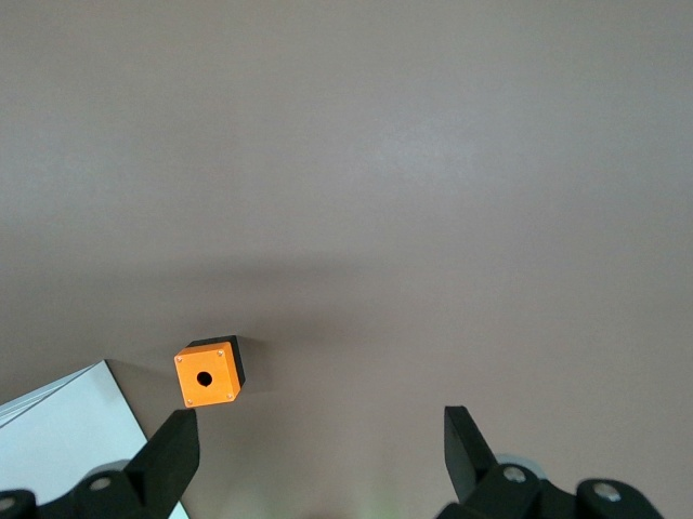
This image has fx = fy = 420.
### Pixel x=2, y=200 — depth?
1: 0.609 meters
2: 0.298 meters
1

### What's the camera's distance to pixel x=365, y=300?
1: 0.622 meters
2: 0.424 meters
1

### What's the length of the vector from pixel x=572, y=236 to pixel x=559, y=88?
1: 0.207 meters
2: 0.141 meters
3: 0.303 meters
1

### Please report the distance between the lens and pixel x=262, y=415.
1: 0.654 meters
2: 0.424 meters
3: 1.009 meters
1

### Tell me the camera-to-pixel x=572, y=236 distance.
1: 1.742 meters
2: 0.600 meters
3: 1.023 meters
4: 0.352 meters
2

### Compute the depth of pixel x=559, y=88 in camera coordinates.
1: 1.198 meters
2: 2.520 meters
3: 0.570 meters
3

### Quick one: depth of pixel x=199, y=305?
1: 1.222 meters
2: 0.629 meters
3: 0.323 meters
2

